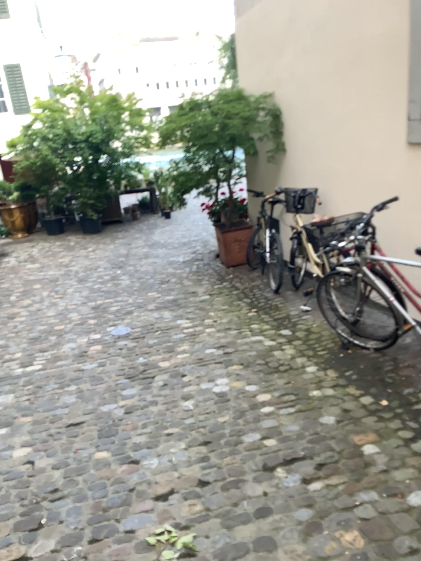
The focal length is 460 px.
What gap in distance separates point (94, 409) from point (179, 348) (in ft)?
3.46

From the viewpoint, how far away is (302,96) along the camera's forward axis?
478 cm

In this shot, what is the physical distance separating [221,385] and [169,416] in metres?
0.49

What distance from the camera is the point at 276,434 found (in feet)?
8.39

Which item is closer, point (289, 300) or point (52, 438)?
point (52, 438)

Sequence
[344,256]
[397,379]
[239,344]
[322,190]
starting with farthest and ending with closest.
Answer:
1. [322,190]
2. [239,344]
3. [344,256]
4. [397,379]

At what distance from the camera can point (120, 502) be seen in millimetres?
2146

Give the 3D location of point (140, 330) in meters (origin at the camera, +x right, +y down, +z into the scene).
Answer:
(-0.66, 0.54, 4.37)

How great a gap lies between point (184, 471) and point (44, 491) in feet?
2.29

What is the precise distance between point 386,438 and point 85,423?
1.76 metres

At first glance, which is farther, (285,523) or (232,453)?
(232,453)

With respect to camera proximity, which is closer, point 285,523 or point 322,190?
point 285,523

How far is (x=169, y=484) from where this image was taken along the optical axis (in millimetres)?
2236

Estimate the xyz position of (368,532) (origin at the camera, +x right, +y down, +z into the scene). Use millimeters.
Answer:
(637, 1035, 1841)

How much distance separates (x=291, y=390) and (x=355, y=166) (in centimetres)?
210

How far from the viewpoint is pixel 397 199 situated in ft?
11.6

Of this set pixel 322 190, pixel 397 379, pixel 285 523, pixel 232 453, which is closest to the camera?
pixel 285 523

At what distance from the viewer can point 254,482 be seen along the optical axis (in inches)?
86.4

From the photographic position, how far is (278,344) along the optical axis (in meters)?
3.80

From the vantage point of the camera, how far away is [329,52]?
4.12 metres

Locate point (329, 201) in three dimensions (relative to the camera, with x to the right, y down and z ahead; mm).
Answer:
(1195, -728, 4598)

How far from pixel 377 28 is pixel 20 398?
3769mm

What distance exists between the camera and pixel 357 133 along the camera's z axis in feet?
12.7
